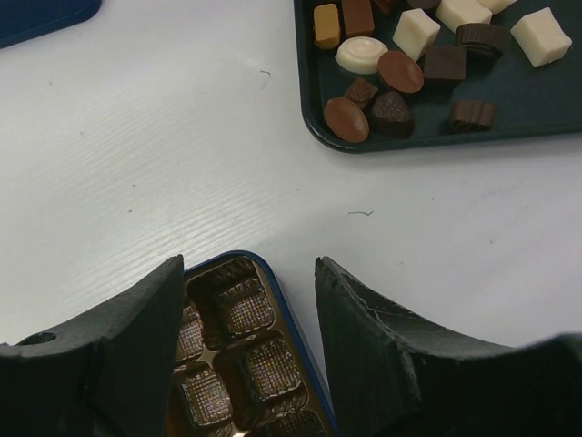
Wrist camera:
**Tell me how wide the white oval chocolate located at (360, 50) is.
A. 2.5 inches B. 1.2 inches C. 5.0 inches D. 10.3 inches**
B.

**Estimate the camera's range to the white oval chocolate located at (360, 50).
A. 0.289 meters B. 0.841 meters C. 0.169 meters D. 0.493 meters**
A.

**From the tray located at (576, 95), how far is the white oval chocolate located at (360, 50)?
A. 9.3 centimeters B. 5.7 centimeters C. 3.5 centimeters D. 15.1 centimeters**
D.

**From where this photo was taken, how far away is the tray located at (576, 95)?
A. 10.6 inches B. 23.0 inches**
A.

